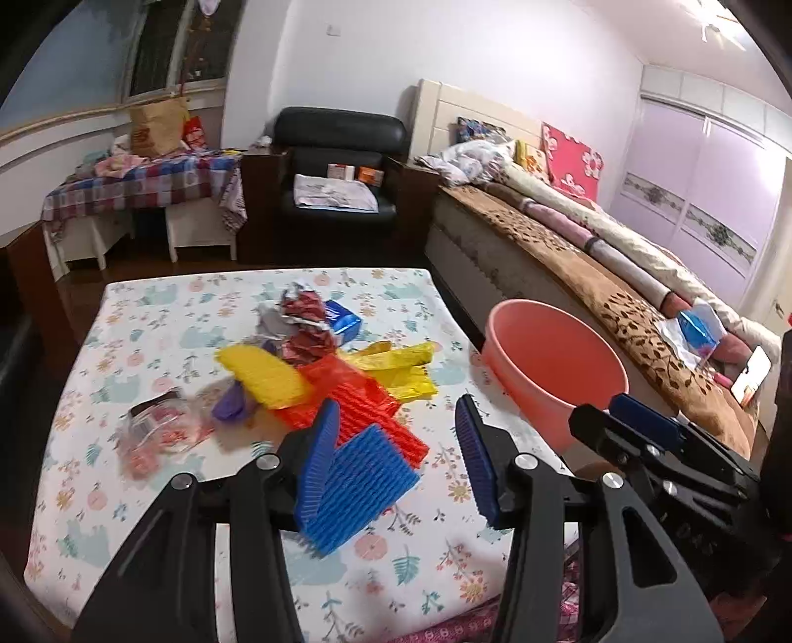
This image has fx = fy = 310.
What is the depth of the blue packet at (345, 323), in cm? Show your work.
Real size ≈ 4.9 cm
Edges: (335, 301), (353, 340)
Apparent size = sqrt((353 - 335)^2 + (340 - 301)^2) = 43 px
Depth = focal length * real size / apparent size = 310 * 4.9 / 43 = 35.3 cm
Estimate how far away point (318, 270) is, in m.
0.429
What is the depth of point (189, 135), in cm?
124.6
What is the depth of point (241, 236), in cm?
122.4
